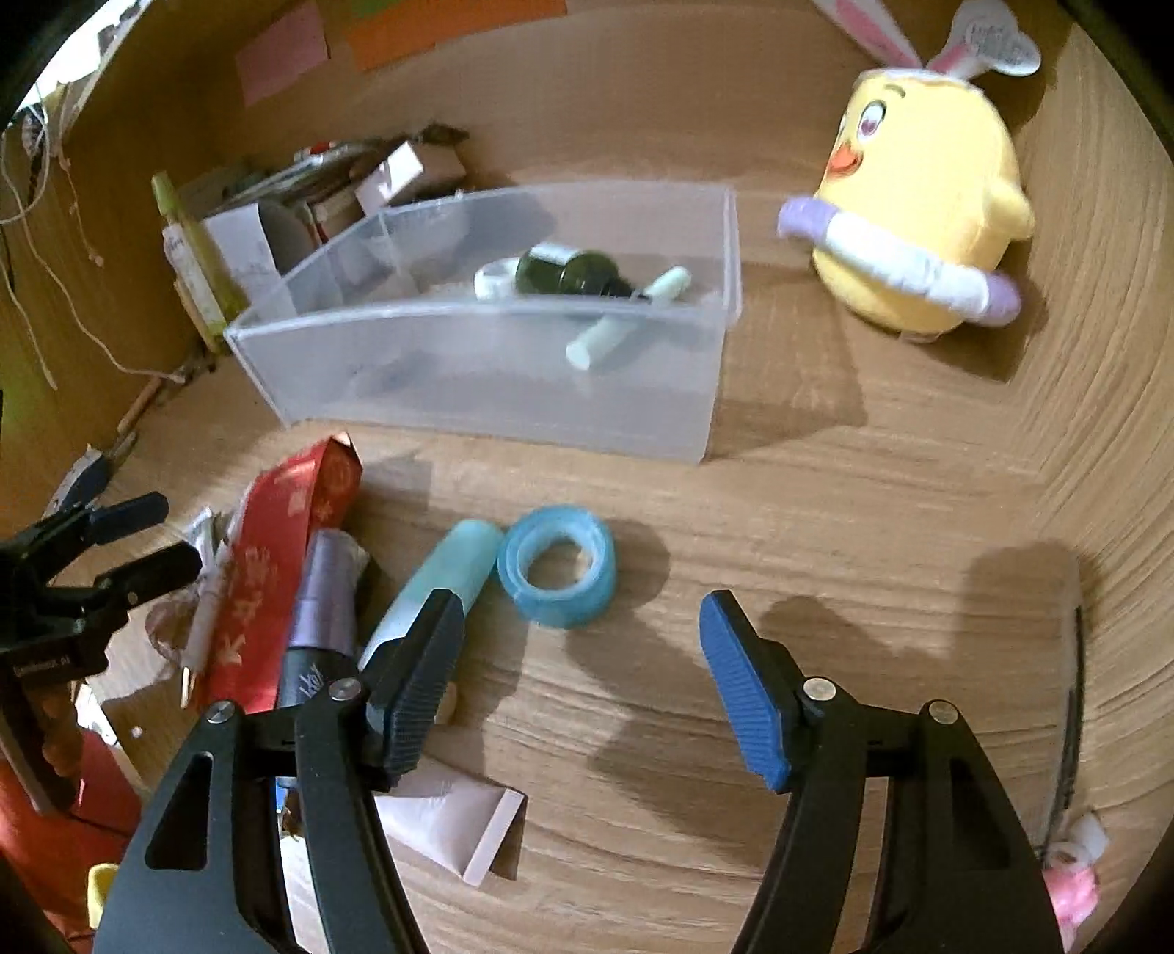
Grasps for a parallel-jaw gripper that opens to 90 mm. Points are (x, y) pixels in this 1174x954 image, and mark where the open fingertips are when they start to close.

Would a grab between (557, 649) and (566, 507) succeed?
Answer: Yes

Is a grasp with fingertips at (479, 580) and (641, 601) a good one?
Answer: Yes

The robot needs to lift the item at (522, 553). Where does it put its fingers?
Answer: [[467, 584], [650, 539]]

